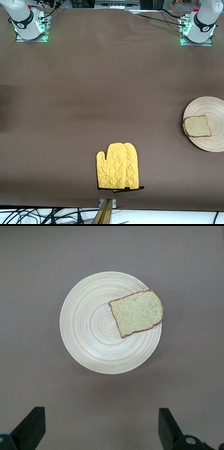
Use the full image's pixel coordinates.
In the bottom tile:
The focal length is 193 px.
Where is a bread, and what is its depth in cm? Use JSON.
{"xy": [136, 313], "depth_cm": 55.1}
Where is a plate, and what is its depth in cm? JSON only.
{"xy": [94, 324], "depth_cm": 59.3}
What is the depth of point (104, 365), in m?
0.595
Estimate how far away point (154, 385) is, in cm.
61.6
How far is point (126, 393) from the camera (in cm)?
62.1
